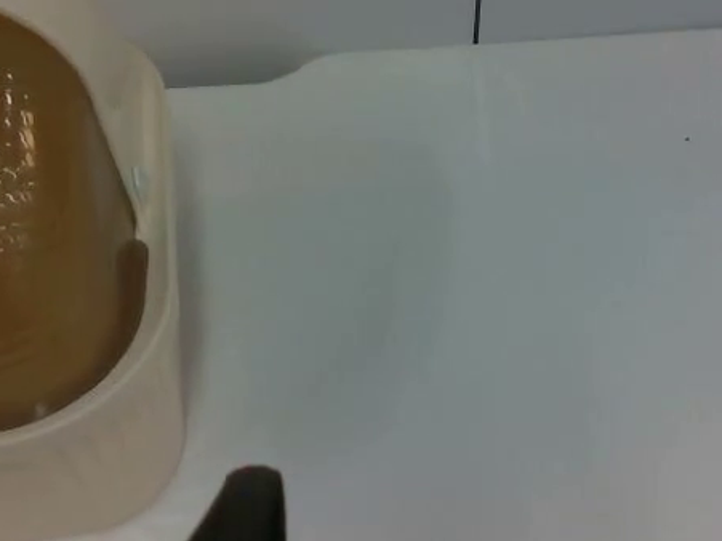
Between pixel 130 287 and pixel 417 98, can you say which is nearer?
pixel 130 287

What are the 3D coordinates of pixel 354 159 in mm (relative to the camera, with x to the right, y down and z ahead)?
(-4, -77, 668)

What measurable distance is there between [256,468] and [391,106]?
0.30 metres

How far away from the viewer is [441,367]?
1.830 ft

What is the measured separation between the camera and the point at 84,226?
410 mm

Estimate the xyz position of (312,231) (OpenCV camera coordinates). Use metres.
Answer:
(-0.031, -0.025, 0.629)

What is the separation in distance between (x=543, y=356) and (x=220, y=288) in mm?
199

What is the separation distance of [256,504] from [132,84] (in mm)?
411

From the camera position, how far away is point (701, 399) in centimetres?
53.8

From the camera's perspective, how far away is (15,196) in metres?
0.39

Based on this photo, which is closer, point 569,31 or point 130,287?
point 130,287

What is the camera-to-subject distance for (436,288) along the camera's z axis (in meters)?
0.59

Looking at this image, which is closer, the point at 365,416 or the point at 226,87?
the point at 365,416

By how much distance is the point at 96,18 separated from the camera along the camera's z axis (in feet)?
1.49

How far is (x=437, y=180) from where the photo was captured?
65.3 cm

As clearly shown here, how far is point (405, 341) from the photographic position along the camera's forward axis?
57.0cm

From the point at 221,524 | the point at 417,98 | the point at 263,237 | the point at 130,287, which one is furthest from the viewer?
the point at 417,98

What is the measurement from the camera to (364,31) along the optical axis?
0.72m

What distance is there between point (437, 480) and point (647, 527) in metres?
0.10

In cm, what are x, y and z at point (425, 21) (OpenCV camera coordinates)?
(4.7, -18.3, 72.0)

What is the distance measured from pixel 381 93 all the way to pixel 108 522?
0.36m

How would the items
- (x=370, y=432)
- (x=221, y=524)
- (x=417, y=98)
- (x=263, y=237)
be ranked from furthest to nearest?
(x=417, y=98), (x=263, y=237), (x=370, y=432), (x=221, y=524)

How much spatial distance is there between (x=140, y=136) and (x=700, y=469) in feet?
1.08
